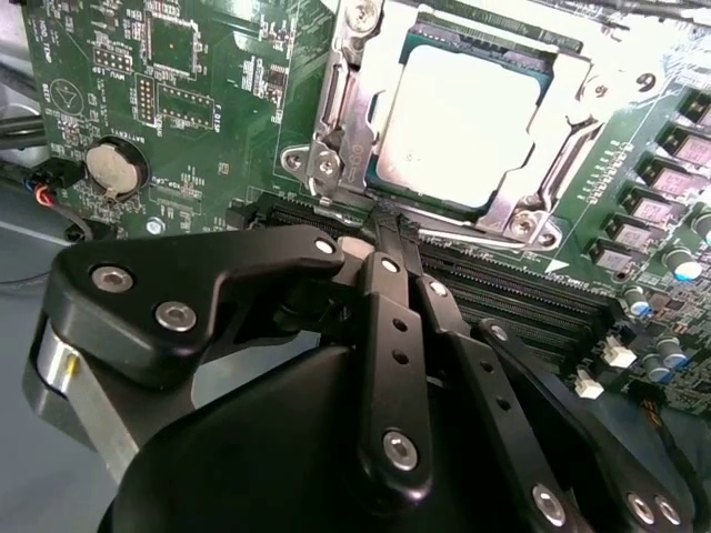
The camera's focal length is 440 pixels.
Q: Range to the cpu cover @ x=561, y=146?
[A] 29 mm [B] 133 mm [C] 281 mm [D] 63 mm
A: [B] 133 mm
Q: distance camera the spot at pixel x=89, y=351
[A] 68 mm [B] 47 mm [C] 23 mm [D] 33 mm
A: [A] 68 mm
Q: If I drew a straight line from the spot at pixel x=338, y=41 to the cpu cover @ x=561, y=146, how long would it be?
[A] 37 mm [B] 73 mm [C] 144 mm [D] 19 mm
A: [B] 73 mm
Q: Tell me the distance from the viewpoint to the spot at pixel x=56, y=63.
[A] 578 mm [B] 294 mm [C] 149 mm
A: [C] 149 mm
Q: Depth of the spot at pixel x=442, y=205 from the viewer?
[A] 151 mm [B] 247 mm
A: [A] 151 mm
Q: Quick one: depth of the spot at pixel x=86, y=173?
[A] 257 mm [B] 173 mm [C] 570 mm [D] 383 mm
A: [B] 173 mm
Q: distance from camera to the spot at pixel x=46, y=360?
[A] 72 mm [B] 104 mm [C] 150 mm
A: [A] 72 mm
